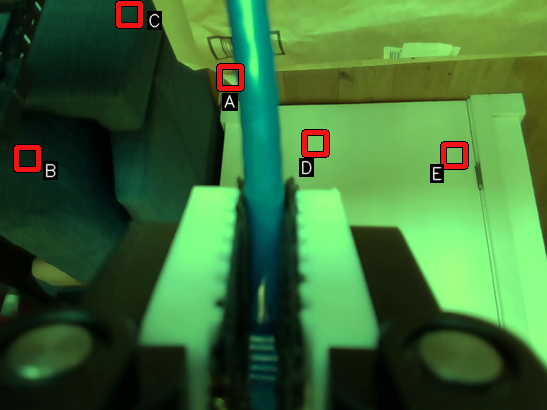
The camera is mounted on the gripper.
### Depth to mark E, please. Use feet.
Roughly 6.4ft

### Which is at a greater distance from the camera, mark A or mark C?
Mark C

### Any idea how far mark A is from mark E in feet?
Roughly 4.9ft

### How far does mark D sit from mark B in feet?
Roughly 4.0ft

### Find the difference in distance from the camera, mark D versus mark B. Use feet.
Roughly 3.4ft

